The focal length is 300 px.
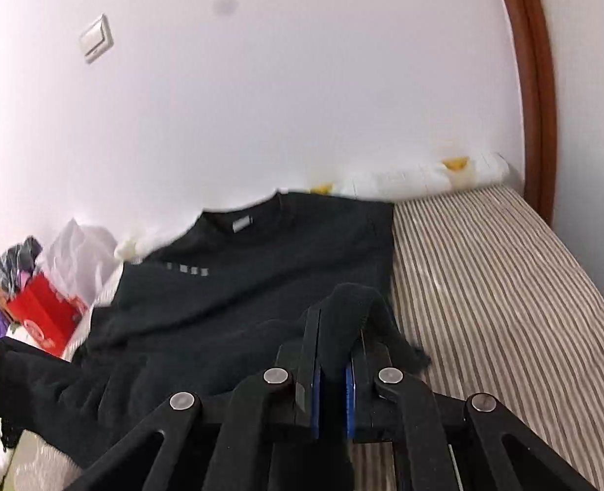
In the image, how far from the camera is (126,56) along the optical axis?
45.1cm

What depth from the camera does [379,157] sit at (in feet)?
1.720

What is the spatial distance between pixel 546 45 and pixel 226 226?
26.64 inches

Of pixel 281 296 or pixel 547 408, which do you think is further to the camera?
pixel 281 296

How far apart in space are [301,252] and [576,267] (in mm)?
395

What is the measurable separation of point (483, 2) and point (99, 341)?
86.2cm

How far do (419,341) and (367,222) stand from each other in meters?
0.218

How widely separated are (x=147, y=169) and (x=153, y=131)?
3.51 inches

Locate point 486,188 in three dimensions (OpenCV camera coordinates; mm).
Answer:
(325, -101, 462)

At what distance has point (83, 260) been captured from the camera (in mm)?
652

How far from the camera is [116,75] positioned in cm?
47.4

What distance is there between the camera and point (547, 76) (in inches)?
13.11

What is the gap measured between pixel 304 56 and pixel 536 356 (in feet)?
1.742

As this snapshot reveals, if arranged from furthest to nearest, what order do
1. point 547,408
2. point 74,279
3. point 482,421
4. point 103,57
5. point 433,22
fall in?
1. point 74,279
2. point 103,57
3. point 433,22
4. point 547,408
5. point 482,421

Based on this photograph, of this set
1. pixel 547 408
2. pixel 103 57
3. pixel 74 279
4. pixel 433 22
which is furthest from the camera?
pixel 74 279

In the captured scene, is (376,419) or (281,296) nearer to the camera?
(376,419)

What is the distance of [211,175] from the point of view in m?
0.586

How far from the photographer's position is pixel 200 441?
6.1 centimetres

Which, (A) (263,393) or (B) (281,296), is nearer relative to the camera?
(A) (263,393)

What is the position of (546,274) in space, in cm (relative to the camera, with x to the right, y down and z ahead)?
(29.1, 3.7, 27.7)

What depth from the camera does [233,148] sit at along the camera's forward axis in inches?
21.60

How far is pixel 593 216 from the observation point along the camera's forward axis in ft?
1.109

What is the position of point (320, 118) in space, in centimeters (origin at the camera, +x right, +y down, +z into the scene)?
(2.9, -22.2, 50.0)
